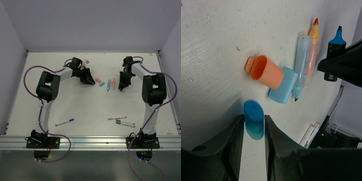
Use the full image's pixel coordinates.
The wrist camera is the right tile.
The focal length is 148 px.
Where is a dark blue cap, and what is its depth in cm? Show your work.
Position in the image: (254, 115)
Edge pixels: (253, 100), (255, 139)
Size in the image = sqrt((255 - 253)**2 + (139 - 100)**2) = 39 px
Physical size ~ 3.8 cm
Distance = focal length * physical size / size in the image = 148 * 3.8 / 39 = 14.4 cm
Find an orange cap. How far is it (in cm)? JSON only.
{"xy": [268, 71], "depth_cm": 13.1}
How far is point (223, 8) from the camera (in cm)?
9.7
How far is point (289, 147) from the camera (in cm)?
7.1
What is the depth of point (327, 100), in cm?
52.5
